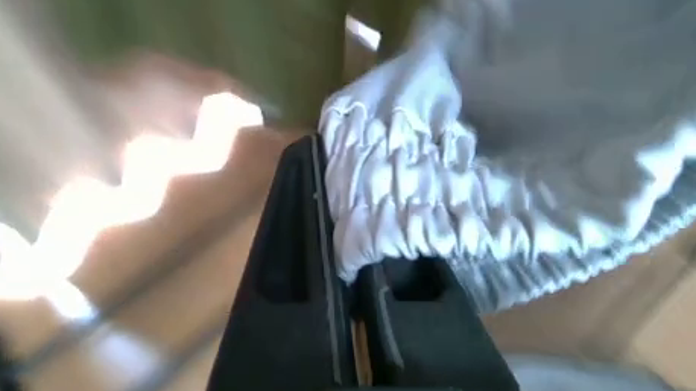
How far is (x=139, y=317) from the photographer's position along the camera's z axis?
0.851 metres

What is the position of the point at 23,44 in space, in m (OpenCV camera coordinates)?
(-0.447, -0.207, 0.620)

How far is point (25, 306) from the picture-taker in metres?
0.852

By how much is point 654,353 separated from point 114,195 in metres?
0.984

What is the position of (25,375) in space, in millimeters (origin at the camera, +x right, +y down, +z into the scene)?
(-553, 308, 792)

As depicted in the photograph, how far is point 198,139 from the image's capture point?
1.008 metres

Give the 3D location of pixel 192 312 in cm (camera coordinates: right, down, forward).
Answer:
(-28.0, 20.8, 86.0)

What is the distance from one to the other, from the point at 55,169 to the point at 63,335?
29.6 centimetres

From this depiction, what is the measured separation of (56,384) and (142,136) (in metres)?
0.464

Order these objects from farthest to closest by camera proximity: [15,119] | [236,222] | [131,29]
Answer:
[236,222] → [15,119] → [131,29]

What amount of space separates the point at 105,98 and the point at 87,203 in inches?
9.69

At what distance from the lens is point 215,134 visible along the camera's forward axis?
3.412 feet

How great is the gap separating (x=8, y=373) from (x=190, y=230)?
38.6 cm

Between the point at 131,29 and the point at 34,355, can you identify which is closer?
the point at 131,29

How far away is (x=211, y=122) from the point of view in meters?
1.031

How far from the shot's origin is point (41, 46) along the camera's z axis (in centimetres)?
63.8

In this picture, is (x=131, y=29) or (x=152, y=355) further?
(x=152, y=355)

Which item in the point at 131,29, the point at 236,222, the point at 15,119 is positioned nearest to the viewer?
the point at 131,29

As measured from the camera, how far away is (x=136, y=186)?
95.5 cm

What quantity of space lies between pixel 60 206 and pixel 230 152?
0.350 meters

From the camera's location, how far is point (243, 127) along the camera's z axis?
1.071m

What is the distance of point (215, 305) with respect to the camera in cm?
86.7
